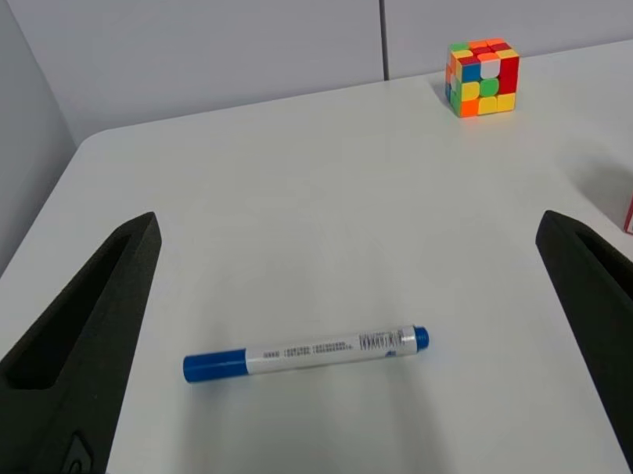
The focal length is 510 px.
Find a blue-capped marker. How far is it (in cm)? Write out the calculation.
Location: (306, 351)
Endpoints: (182, 369), (429, 337)
Size in pixels = sqrt((429 - 182)**2 + (369 - 337)**2) = 249 px
Actual size ~ 14.5 cm
Depth = focal length * actual size / size in pixels = 510 * 14.5 / 249 = 29.7 cm
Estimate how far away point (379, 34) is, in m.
0.580
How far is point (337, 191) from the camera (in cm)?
44.0
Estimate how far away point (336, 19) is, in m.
0.567
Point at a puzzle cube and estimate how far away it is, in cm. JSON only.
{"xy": [483, 77], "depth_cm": 48.2}
